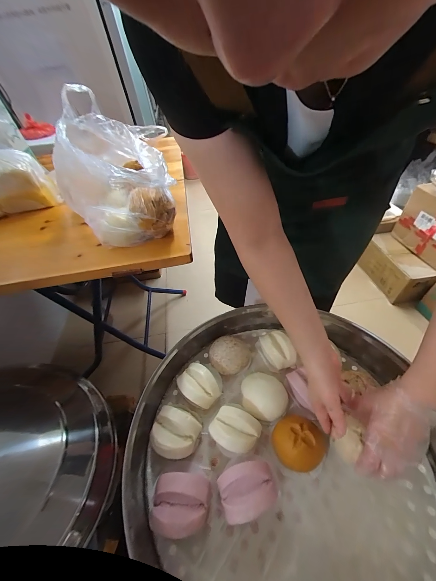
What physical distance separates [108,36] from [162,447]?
143.6 centimetres

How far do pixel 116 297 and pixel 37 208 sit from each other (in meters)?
0.718

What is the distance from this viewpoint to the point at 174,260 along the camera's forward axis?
16.22 inches

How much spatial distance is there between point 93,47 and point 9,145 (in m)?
0.683

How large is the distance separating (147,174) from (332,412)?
0.447m

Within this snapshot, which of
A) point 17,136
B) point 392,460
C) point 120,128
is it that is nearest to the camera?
point 392,460

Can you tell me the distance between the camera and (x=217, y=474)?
39.5 centimetres

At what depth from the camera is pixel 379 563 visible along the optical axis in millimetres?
319

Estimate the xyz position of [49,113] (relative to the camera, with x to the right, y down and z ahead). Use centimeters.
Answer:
(-68.4, -71.8, 93.3)

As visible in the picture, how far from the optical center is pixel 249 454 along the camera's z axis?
0.408 meters

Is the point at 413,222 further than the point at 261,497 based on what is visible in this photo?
Yes

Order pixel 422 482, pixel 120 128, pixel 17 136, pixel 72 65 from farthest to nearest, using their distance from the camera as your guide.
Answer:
pixel 72 65 → pixel 17 136 → pixel 120 128 → pixel 422 482

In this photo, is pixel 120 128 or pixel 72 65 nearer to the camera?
pixel 120 128

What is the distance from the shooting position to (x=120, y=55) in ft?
3.164

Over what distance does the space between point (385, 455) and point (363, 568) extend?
0.154m

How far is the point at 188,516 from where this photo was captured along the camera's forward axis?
33.3cm

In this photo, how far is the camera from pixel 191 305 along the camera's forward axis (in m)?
1.337

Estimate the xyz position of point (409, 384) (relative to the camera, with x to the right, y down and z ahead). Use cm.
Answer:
(26.3, 12.8, 31.5)

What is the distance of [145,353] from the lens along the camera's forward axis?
1132mm

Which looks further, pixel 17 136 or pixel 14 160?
pixel 17 136

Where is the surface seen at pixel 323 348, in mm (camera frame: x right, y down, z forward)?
(164, 91, 360)

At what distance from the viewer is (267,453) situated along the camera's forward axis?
0.417m

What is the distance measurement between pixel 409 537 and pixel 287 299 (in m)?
0.384
